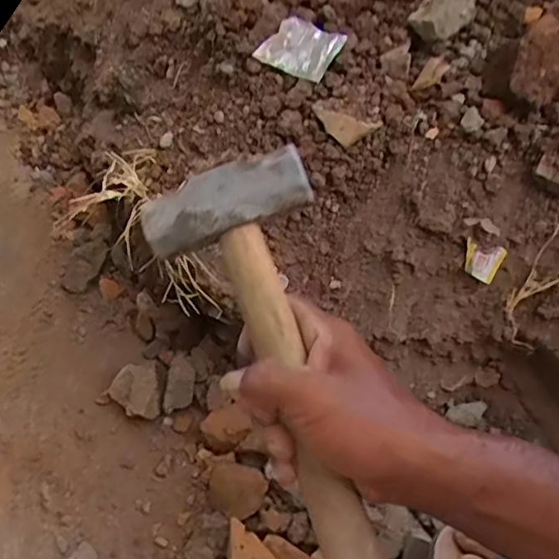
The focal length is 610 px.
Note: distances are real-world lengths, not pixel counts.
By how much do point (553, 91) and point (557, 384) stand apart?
9.89 inches

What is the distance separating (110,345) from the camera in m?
0.779

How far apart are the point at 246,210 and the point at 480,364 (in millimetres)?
332

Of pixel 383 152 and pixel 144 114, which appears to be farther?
pixel 144 114

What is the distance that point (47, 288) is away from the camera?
82.1 cm

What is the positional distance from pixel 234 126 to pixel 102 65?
302 mm

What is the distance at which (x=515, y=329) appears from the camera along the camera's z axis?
547mm

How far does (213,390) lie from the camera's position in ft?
2.292

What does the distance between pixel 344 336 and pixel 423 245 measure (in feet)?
0.772

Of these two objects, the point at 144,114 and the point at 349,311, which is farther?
the point at 144,114

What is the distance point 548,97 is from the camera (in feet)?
1.717

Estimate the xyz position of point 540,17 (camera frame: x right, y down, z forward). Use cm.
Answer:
(24.3, -24.4, 57.5)

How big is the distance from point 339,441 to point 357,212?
296 millimetres

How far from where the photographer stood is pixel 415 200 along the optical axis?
21.76 inches

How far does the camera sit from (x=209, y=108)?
650 mm

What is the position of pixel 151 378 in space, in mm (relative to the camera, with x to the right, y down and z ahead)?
(-148, 114, 706)

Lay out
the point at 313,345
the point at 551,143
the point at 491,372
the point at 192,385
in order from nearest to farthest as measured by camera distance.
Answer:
1. the point at 313,345
2. the point at 551,143
3. the point at 491,372
4. the point at 192,385

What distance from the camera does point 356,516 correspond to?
336 mm

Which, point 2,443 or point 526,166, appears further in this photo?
point 2,443

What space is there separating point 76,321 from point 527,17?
62.2 centimetres

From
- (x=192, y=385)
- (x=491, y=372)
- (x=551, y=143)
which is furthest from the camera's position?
(x=192, y=385)

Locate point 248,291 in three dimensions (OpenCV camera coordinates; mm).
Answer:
(-18, 7, 362)

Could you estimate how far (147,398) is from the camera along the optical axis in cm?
69.4
